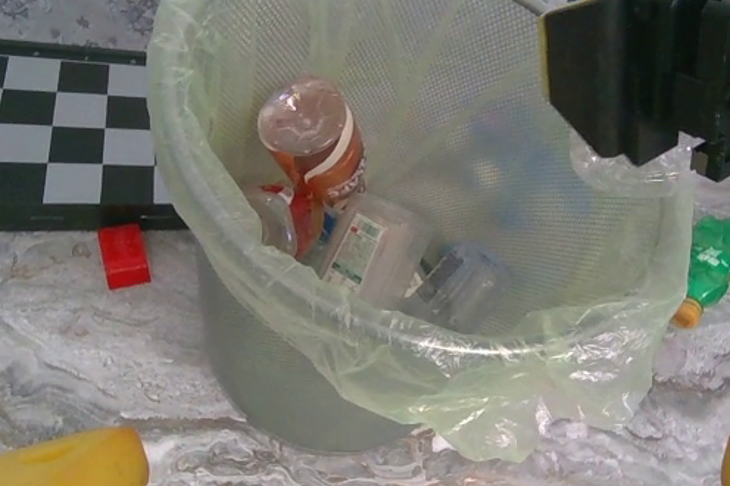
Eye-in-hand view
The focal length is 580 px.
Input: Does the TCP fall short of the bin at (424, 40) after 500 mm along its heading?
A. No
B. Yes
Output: A
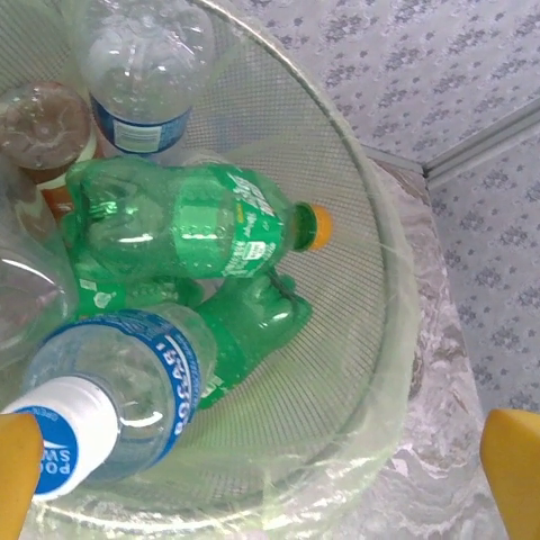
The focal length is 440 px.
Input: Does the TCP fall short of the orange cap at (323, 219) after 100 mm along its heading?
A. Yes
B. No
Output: A
